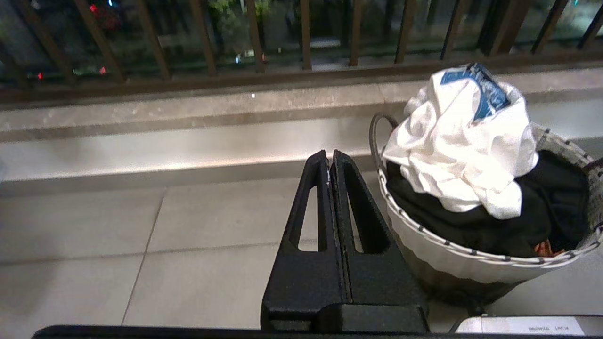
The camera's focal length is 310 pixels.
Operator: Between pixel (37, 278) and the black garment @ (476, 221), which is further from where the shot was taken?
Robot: pixel (37, 278)
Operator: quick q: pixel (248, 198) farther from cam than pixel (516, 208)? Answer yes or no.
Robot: yes
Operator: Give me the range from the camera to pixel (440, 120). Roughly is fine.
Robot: 0.49 metres
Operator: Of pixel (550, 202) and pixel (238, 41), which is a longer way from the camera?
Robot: pixel (238, 41)
